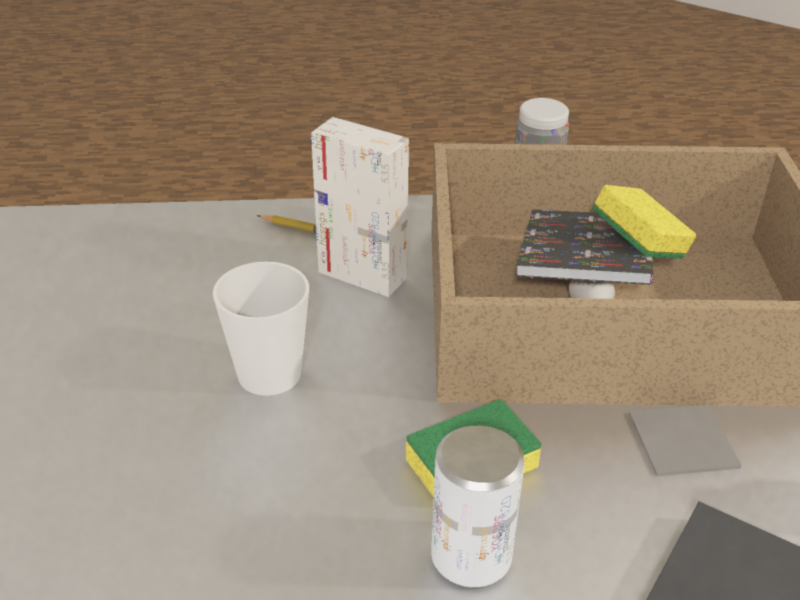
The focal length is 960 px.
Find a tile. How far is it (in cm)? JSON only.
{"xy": [684, 440], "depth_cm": 88.8}
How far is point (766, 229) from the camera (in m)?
1.112
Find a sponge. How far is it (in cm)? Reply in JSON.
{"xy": [643, 222], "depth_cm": 95.5}
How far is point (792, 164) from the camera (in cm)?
106.4
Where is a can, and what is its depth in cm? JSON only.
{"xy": [476, 505], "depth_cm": 69.9}
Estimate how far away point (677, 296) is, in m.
1.064
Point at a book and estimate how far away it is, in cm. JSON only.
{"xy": [580, 250], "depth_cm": 97.6}
